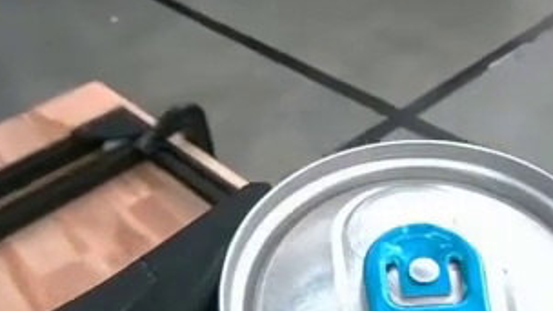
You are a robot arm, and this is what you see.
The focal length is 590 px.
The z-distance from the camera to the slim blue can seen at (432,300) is 2.9 inches.
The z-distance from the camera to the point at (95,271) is 19.8 inches.
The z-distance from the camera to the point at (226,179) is 21.6 inches.
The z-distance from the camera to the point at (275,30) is 101.9 inches.
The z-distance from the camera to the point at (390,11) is 102.7 inches.
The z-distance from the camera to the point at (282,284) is 3.0 inches.
